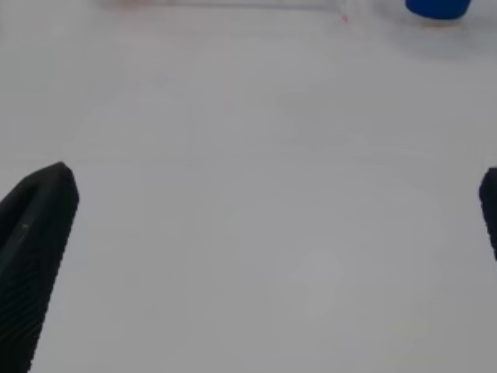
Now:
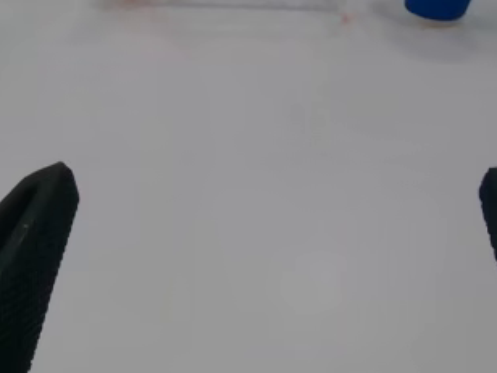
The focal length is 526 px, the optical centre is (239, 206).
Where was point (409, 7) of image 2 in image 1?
[409, 6]
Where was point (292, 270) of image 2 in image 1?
[292, 270]
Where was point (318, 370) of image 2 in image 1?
[317, 370]
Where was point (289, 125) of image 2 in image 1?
[289, 124]
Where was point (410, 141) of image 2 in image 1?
[410, 140]
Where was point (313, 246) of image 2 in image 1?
[313, 245]
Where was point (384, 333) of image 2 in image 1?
[384, 333]
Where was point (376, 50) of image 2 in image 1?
[377, 50]
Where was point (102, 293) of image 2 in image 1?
[101, 292]
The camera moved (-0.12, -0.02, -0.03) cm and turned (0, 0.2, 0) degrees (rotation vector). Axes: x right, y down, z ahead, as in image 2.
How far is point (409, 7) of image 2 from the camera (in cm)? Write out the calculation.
Same point in image 1: (409, 6)
Lens distortion: small
With the camera's turn undone = (409, 6) rotated by (0, -0.2, 0) degrees = (407, 6)
Parallax in x = 407 − 409 = -2 px, too small to triangulate
Estimated depth ≈ 50.8 cm
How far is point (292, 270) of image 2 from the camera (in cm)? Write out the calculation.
Same point in image 1: (292, 270)
Lens distortion: small
With the camera's turn undone = (292, 270) rotated by (0, -0.2, 0) degrees = (290, 270)
Parallax in x = 290 − 292 = -2 px, too small to triangulate
Estimated depth ≈ 28.4 cm
